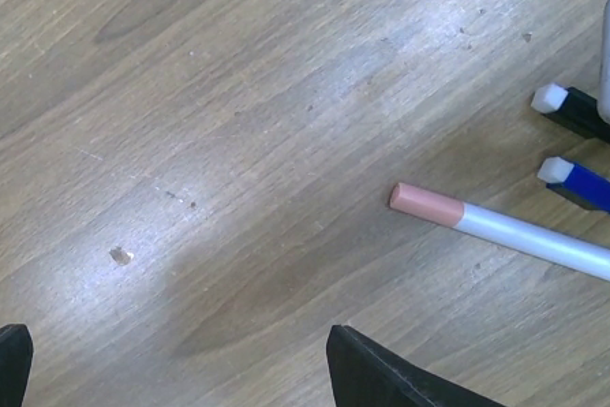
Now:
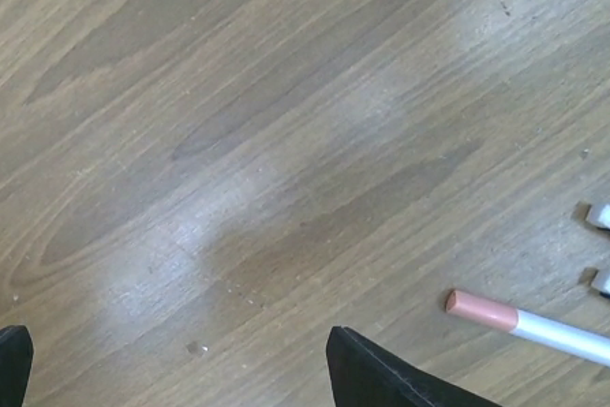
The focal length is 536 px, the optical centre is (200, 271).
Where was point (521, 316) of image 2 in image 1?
[468, 210]
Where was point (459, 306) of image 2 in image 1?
[403, 201]
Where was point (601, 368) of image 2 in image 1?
[549, 265]
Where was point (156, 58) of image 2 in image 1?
out of view
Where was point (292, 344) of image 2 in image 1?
[226, 248]
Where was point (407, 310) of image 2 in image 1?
[349, 207]
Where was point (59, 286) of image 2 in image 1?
out of view
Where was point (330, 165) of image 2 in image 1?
[267, 49]
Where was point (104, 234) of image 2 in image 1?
[19, 127]
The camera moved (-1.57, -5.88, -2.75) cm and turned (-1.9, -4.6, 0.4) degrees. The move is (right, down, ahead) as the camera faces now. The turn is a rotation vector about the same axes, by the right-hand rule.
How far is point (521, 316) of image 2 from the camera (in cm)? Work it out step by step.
Same point in image 1: (468, 210)
Lens distortion: small
Without the rotation = (468, 210) rotated by (1.9, 4.6, -0.4) degrees = (525, 187)
Disparity in y = 187 − 316 = -129 px
Pixels from centre = 187 − 271 = -84 px
Depth = (focal length × move down − pixels from centre × move ahead) ÷ disparity = (536 × (-5.88) − (-84) × (-2.75)) ÷ (-129) = (-3151.68 − 231) ÷ (-129) = -3382.68 ÷ (-129) = 26.2 cm
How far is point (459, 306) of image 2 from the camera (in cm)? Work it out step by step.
Same point in image 1: (403, 201)
Lens distortion: small
Without the rotation = (403, 201) rotated by (1.9, 4.6, -0.4) degrees = (454, 178)
Disparity in y = 178 − 306 = -128 px
Pixels from centre = 178 − 271 = -93 px
Depth = (focal length × move down − pixels from centre × move ahead) ÷ disparity = (536 × (-5.88) − (-93) × (-2.75)) ÷ (-128) = (-3151.68 − 255.75) ÷ (-128) = -3407.43 ÷ (-128) = 26.6 cm
